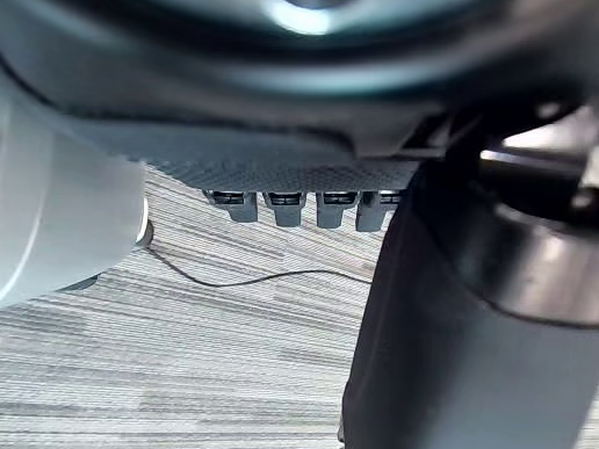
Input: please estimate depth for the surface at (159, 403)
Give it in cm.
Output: 57.6 cm.
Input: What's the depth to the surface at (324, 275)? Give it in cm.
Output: 73.7 cm.
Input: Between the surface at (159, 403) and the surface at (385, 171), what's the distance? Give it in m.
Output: 0.655 m.
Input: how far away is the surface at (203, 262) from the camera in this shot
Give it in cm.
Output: 62.4 cm.
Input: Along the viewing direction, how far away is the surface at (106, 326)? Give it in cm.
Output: 54.7 cm.
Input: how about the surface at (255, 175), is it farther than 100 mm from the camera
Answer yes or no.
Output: No.
